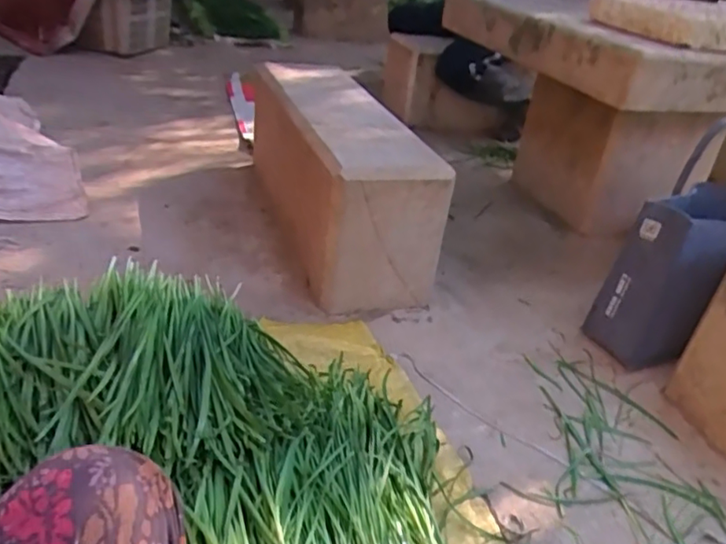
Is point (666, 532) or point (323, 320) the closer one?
point (666, 532)

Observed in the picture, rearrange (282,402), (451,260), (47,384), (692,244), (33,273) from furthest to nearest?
(451,260) → (33,273) → (692,244) → (282,402) → (47,384)

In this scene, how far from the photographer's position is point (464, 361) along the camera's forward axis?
3.687ft

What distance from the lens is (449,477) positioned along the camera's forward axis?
0.885 metres

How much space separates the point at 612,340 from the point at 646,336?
66 millimetres

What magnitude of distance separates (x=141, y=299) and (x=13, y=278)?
1.446 ft

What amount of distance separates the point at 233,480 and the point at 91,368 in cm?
23.5

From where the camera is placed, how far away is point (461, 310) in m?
1.254

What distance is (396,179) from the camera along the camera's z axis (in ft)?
3.444

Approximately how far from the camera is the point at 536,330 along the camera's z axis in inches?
47.24

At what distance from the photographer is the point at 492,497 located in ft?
2.855

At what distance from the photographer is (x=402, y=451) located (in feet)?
2.829

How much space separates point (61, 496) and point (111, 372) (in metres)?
0.396

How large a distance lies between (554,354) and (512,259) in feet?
1.178

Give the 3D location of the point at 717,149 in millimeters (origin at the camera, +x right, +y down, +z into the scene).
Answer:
(844, -291, 1398)

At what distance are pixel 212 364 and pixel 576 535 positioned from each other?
0.562m

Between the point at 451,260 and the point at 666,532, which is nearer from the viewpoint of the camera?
the point at 666,532

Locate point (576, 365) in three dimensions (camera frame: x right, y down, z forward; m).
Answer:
(0.413, 0.182, 1.138)

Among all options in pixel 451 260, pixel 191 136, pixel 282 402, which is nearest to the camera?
pixel 282 402

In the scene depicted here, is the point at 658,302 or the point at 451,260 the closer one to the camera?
the point at 658,302

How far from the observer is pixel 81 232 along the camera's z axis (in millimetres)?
1245

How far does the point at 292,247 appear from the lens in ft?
4.041

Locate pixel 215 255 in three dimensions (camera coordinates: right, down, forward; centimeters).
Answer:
(-32.3, -3.5, 128.5)
